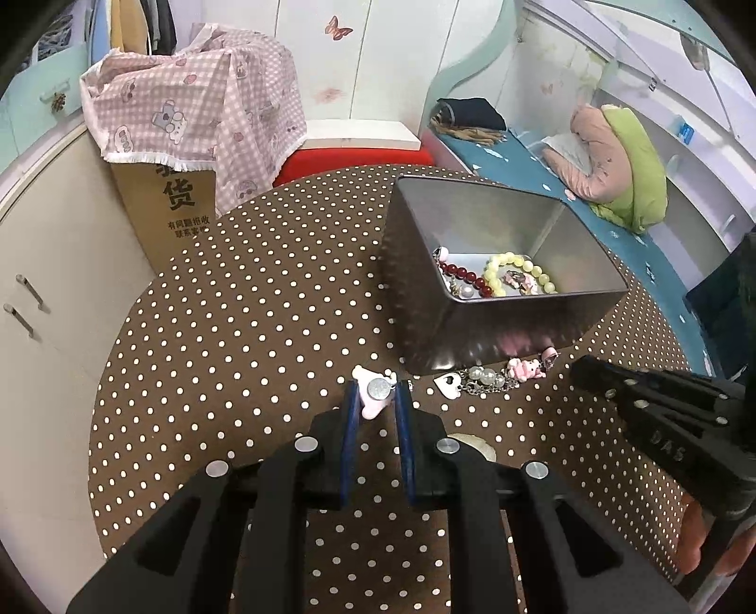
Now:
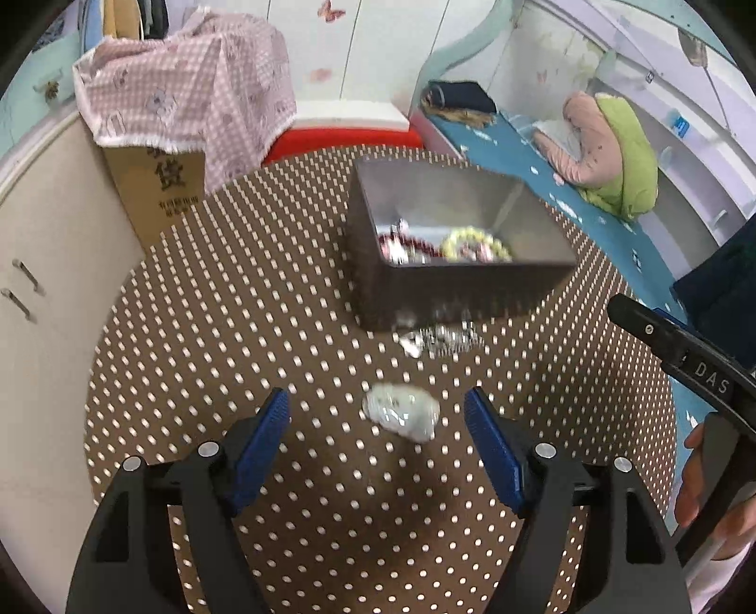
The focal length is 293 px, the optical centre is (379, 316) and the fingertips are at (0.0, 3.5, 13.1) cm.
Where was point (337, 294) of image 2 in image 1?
[376, 330]
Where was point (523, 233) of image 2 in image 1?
[564, 258]
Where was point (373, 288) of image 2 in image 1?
[430, 325]
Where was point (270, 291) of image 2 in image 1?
[298, 324]
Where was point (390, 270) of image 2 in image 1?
[456, 305]
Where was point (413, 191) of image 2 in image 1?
[451, 215]
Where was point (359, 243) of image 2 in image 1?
[402, 272]
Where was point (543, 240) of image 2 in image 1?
[587, 265]
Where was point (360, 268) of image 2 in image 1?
[403, 301]
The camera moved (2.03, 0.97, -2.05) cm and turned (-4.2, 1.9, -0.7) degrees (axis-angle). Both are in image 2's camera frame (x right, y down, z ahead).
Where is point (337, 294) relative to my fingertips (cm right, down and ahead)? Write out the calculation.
Match in image 1: (376, 330)
Lens distortion: small
Corrected for the turn = (376, 330) rotated by (4.2, -1.9, 0.7) degrees = (366, 308)
Parallax in x = 366 - 337 = 29 px
Pixels from centre = 366 - 379 = -13 px
Depth = (focal length * move right - pixels from centre * move ahead) / parallax = (293 * 2.03 - (-13) * (-2.05)) / 29 = (594.79 - 26.65) / 29 = 568.14 / 29 = 19.6 cm
Right of the camera = (x - centre x) * depth / focal length = (337 - 379) * 19.6 / 293 = -2.8 cm
Down from the camera = (y - centre y) * depth / focal length = (294 - 316) * 19.6 / 293 = -1.5 cm
Offset = (right, down, depth) - fingertips = (-2.8, -1.5, 19.6) - (0.0, 3.5, 13.1) = (-2.8, -5.0, 6.5) cm
Would closing now pinch that exact spot? no
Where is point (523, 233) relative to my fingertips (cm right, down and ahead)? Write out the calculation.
Match in image 1: (564, 258)
Lens distortion: too large to triangulate
Depth by eye ≈ 21.9 cm
Right of the camera ≈ 12.2 cm
Down from the camera ≈ -7.0 cm
Offset = (right, down, depth) - fingertips = (12.2, -7.0, 21.9) - (0.0, 3.5, 13.1) = (12.2, -10.5, 8.8) cm
Would closing now pinch that exact spot? no
